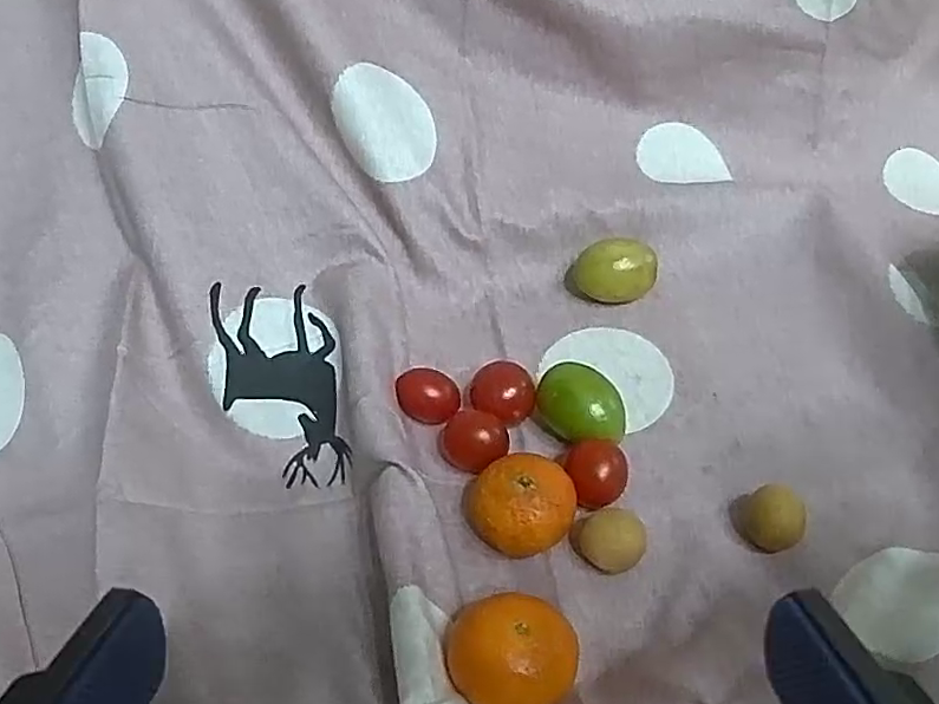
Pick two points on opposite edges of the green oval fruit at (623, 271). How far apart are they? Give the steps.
Real size ≈ 4.7 cm
Edges: (571, 271), (657, 271)
Size in pixels = 657 - 571 = 86 px
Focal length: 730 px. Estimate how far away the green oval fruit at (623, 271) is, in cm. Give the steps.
Depth = focal length · real size / size in pixels = 730 · 4.7 / 86 = 39.9 cm
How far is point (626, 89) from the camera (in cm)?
43.1
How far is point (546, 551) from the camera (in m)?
0.293
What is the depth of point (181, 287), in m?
0.330
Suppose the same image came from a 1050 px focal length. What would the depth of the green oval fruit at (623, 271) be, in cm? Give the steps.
Depth = focal length · real size / size in pixels = 1050 · 4.7 / 86 = 57.4 cm
